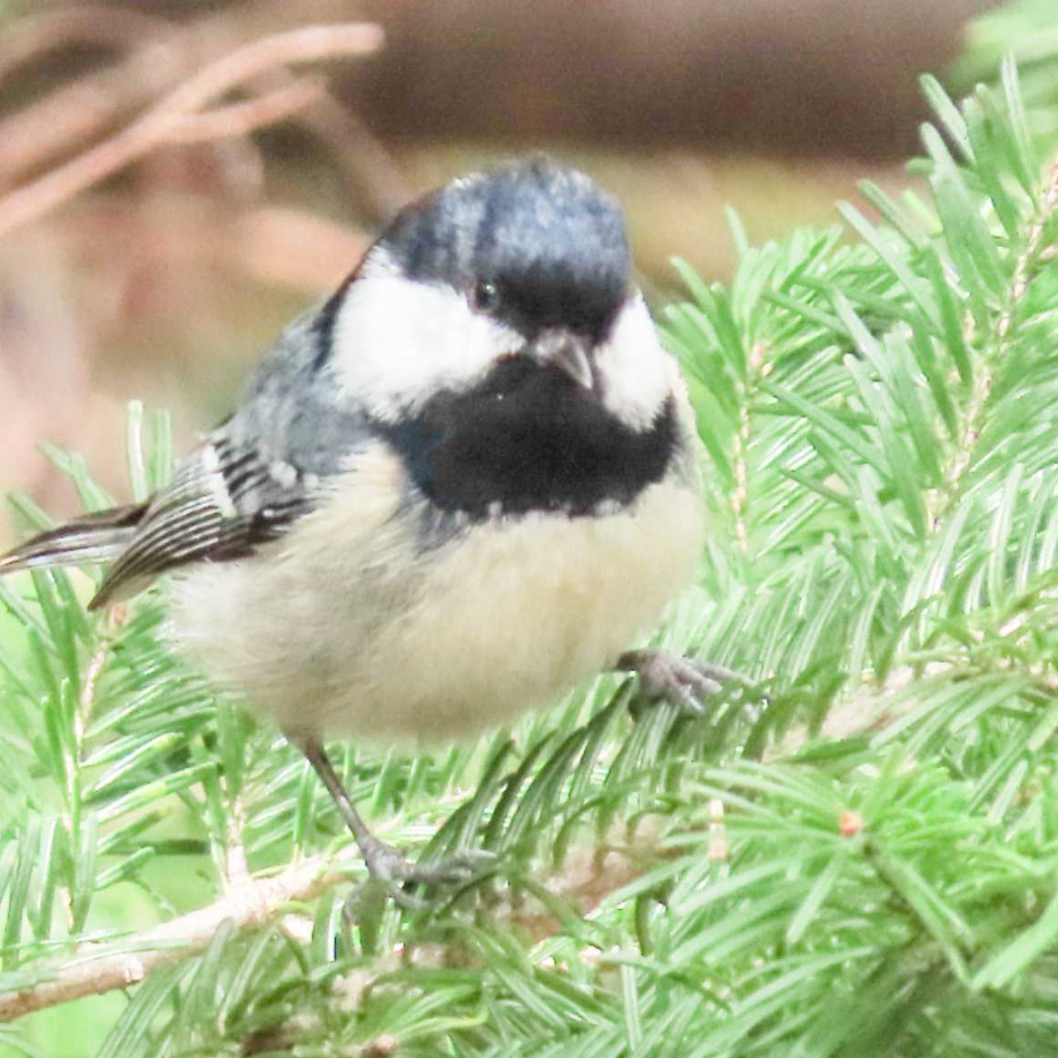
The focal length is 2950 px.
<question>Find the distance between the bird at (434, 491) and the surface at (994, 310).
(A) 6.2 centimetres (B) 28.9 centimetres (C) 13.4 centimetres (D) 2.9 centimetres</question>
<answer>A</answer>
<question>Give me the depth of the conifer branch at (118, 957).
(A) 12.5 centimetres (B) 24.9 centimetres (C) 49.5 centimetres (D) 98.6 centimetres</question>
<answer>B</answer>
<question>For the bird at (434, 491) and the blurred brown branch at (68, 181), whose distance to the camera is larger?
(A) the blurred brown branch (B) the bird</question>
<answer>A</answer>
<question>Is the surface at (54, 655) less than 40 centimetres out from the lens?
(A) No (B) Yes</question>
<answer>B</answer>
